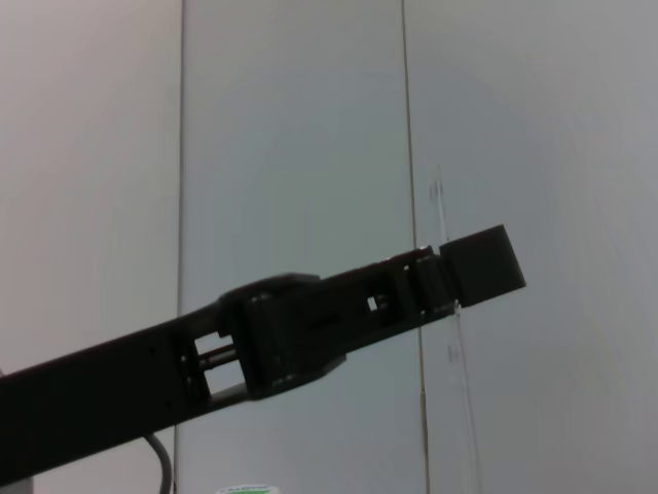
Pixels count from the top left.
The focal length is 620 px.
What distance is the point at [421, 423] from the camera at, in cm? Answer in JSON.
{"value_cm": 52.8}

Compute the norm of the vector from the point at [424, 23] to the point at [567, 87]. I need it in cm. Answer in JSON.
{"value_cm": 16.1}

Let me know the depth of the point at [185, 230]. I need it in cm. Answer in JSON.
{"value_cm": 82.0}

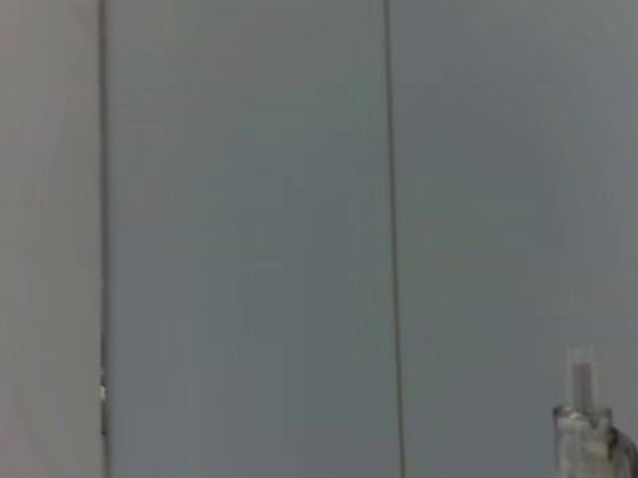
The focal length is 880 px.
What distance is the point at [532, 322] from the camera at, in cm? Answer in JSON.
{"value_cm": 42.5}

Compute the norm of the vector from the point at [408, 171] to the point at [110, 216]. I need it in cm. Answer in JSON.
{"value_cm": 39.0}

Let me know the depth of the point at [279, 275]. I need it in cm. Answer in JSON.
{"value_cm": 59.8}

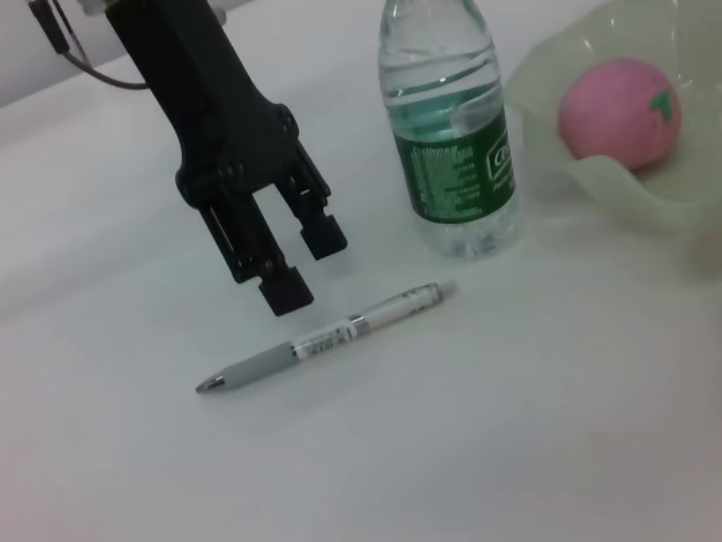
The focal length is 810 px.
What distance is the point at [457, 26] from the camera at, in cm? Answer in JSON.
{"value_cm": 38.6}

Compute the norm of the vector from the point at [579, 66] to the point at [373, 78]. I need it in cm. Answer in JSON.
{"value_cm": 19.1}

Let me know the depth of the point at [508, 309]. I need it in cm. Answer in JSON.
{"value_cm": 42.7}

